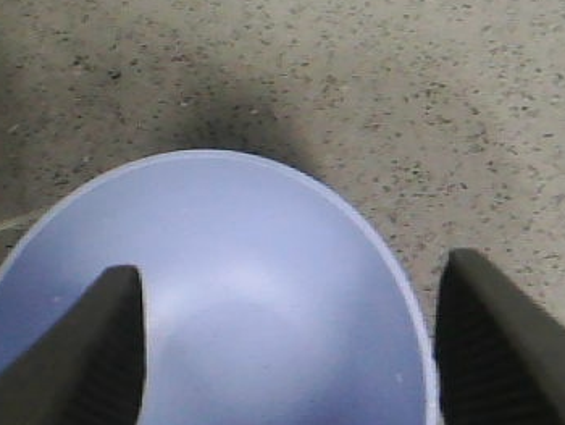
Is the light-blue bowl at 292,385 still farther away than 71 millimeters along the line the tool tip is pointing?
Yep.
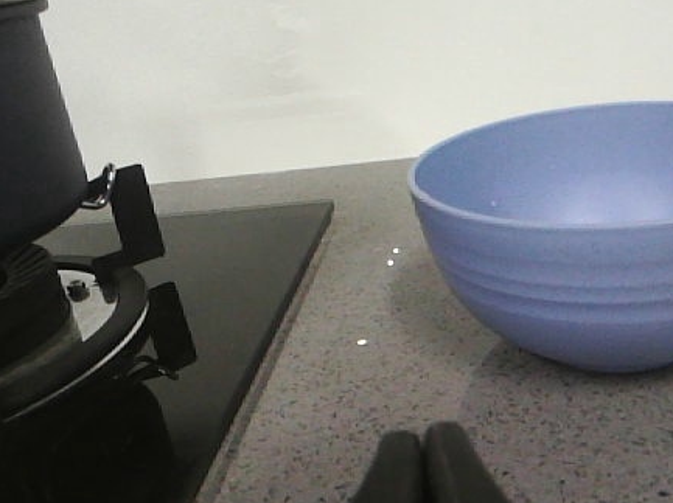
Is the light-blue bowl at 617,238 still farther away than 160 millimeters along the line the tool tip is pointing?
Nope.
